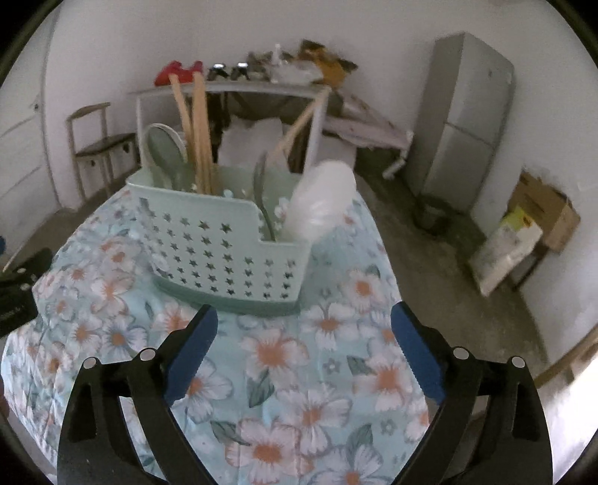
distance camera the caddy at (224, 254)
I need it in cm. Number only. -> 19
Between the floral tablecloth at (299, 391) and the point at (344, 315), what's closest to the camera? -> floral tablecloth at (299, 391)
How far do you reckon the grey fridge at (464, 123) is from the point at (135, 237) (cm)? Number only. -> 209
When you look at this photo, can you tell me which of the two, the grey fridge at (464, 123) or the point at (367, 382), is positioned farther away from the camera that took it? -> grey fridge at (464, 123)
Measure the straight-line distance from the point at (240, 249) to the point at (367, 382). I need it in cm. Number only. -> 18
